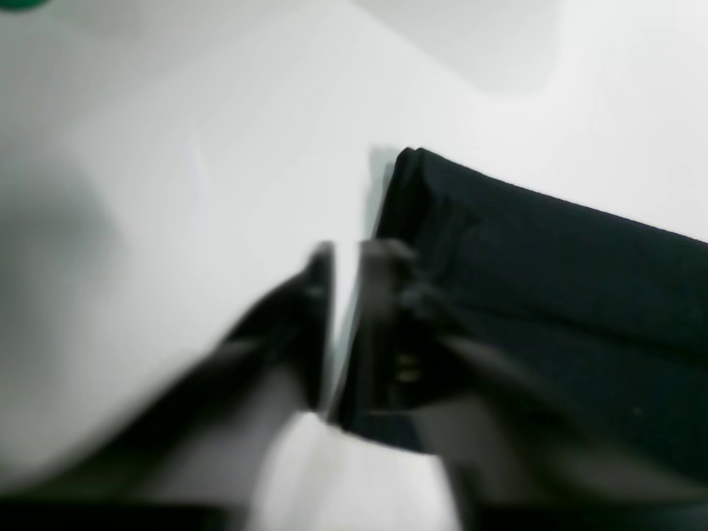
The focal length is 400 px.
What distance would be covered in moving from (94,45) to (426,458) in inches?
13.44

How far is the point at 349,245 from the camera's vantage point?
0.822 ft

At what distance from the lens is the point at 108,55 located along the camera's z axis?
271 millimetres

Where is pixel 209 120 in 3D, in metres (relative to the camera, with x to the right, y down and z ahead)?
(-0.095, -0.096, 0.265)

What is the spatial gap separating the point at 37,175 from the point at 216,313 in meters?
0.140

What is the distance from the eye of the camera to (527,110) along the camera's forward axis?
0.298m

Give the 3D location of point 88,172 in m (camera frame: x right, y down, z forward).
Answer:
(-0.163, -0.057, 0.246)

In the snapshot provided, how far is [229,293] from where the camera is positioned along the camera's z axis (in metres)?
0.235

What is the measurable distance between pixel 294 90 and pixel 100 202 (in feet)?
0.474

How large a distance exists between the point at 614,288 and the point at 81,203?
32.5 cm

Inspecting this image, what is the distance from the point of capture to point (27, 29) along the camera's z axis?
270mm

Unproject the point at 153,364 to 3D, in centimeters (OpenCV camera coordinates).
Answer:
(-11.0, 5.5, 22.0)

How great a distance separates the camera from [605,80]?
316 millimetres

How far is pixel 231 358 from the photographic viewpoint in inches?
2.97

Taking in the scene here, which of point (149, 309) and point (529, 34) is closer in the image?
point (149, 309)

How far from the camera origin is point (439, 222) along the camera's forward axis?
9.13 inches

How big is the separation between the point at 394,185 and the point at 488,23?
174mm

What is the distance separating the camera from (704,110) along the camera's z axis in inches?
12.62

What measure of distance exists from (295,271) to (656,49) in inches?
13.93
